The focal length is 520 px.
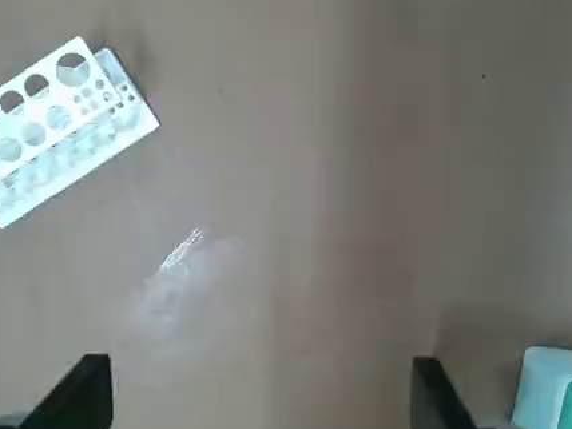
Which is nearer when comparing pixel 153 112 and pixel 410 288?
pixel 153 112

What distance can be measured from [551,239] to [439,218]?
0.140m

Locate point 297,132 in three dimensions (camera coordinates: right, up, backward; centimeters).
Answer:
(1.3, 9.2, -58.1)

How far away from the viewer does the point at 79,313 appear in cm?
61.8

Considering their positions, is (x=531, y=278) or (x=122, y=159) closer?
(x=122, y=159)

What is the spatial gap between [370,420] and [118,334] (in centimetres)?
32.8

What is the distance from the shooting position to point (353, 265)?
0.613 metres

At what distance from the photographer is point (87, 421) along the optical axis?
128 millimetres

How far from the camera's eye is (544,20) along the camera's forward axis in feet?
1.842

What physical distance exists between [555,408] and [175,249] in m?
0.459

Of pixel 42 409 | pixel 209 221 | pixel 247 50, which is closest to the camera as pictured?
pixel 42 409

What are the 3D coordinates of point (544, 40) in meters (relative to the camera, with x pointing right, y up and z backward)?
(0.289, 0.194, -0.566)

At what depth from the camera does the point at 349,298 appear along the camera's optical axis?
0.622 metres

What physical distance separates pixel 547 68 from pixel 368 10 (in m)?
0.214

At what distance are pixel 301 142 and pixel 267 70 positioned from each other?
8.8 centimetres

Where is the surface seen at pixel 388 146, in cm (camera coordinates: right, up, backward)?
(11.6, 7.8, -58.6)

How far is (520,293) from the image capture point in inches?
24.60

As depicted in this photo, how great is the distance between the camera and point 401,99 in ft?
1.889

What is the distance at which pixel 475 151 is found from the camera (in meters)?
0.589

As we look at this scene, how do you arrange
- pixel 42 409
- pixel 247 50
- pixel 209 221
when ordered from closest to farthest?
pixel 42 409 → pixel 247 50 → pixel 209 221

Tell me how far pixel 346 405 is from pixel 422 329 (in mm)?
135

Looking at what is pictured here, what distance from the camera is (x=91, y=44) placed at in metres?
0.557
